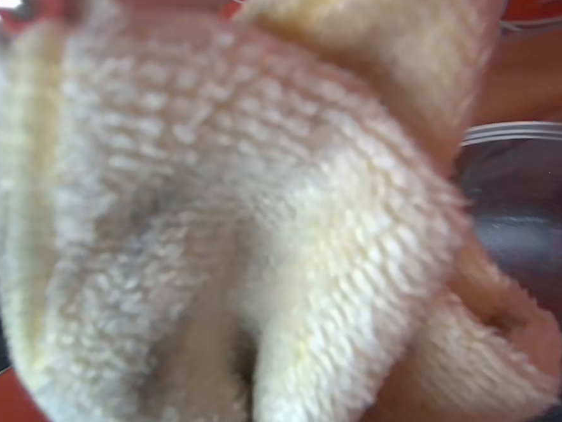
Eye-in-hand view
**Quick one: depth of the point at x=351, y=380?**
6.6 centimetres.

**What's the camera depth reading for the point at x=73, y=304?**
6.1 centimetres.

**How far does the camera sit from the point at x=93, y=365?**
6.3 centimetres.

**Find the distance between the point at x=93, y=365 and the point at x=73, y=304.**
0.9 centimetres.

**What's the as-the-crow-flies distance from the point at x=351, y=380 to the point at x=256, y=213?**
2.8 centimetres.

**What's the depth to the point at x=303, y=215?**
6.3 centimetres.

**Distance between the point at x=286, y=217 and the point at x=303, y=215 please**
0.3 centimetres.

